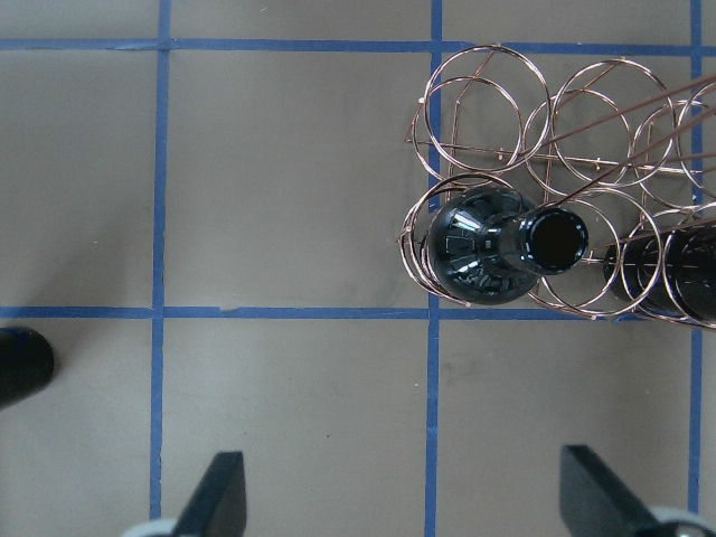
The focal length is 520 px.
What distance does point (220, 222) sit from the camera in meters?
0.460

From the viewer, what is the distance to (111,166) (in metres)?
0.459

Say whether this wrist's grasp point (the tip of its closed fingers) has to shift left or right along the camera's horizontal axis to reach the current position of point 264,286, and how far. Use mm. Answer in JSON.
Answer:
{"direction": "left", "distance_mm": 100}

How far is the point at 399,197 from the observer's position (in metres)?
0.462

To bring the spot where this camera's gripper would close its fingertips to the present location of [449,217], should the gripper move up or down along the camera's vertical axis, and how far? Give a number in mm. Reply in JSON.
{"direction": "up", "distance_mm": 88}

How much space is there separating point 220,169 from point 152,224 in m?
0.078

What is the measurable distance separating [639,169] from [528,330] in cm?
17.5

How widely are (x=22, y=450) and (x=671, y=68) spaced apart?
676mm

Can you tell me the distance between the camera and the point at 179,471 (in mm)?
460

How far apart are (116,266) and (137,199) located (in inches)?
2.45

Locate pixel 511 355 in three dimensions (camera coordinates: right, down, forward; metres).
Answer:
(0.132, 0.081, 0.463)

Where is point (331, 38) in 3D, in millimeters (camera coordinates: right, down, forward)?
(-29, -202, 461)

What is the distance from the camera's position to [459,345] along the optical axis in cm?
46.3

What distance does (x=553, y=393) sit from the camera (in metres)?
0.463

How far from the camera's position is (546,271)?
0.211 metres

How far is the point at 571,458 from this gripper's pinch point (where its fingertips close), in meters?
0.050

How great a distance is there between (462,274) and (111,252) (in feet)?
1.067

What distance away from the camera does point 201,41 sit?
0.460 meters

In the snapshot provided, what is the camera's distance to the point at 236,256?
1.510ft

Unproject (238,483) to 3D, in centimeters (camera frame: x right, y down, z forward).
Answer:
(-3.4, 5.8, 13.8)

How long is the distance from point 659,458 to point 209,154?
0.487 m

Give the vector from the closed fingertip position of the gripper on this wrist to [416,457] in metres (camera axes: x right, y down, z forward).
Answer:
(0.036, 0.111, 0.302)
